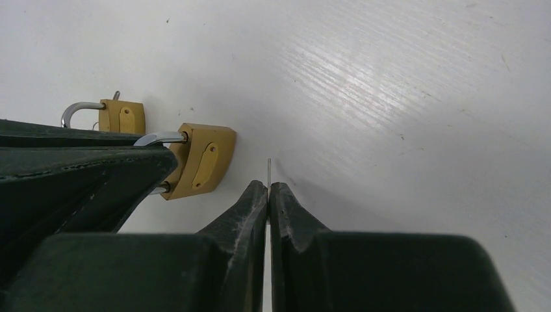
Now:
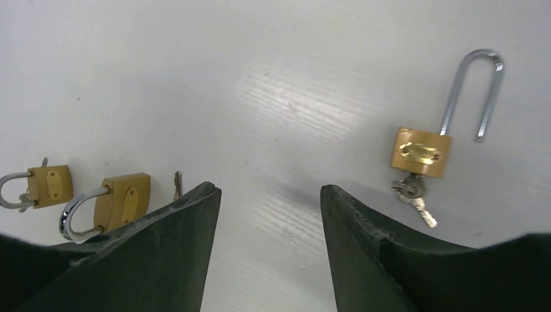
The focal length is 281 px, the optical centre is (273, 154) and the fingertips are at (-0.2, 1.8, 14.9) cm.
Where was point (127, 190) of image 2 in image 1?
[206, 145]
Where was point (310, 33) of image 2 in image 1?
out of view
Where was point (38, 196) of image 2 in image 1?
[108, 133]
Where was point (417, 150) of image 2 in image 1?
out of view
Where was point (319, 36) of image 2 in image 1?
out of view
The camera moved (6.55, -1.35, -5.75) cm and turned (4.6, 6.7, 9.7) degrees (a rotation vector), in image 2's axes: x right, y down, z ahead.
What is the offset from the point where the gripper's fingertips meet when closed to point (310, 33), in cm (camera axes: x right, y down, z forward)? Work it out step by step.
Same point in image 1: out of view, so can't triangulate
Depth by eye: about 19.5 cm
Right of the camera = (x - centre x) * depth / focal length = (310 - 273) * 19.5 / 281 = 2.6 cm
Down from the camera = (y - centre y) * depth / focal length = (33 - 154) * 19.5 / 281 = -8.4 cm
Offset = (right, down, depth) - fingertips = (2.6, -8.4, 19.5) - (-0.2, 1.8, 14.9) = (2.8, -10.2, 4.6) cm
Between the fingers? no
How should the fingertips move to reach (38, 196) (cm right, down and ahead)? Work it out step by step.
Same point in image 1: (108, 133)
Lens distortion: small, but the shift is too small to rely on once the turn is undone
Depth by eye: about 24.4 cm
Right of the camera: about -20.7 cm
Down from the camera: about 3.7 cm
Offset = (right, down, depth) - fingertips = (-20.7, 3.7, 24.4) - (-0.2, 1.8, 14.9) = (-20.5, 1.9, 9.5) cm
Between the fingers? no
